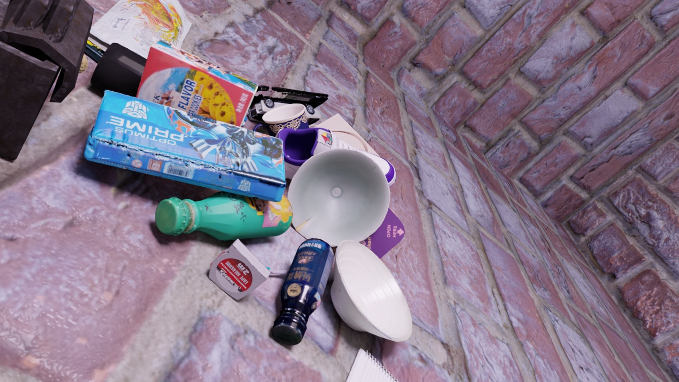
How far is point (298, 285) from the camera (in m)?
0.630
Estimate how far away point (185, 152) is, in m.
0.591
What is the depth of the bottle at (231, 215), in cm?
66.2
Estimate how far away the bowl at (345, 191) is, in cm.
83.8
